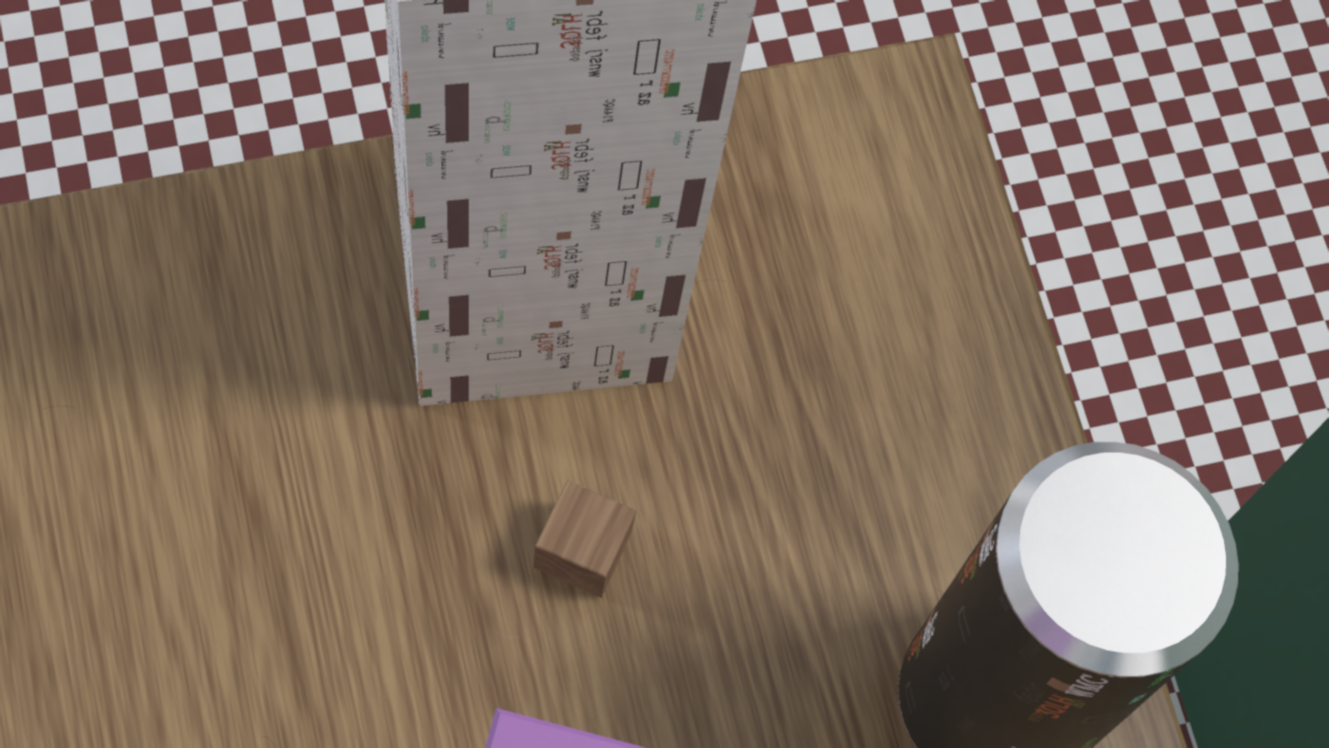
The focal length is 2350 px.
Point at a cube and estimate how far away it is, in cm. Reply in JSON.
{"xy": [584, 538], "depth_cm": 61.6}
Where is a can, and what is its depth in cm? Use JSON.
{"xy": [1072, 605], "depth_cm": 49.9}
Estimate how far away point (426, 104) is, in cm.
48.5
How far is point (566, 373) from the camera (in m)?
0.638
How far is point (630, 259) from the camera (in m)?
0.573
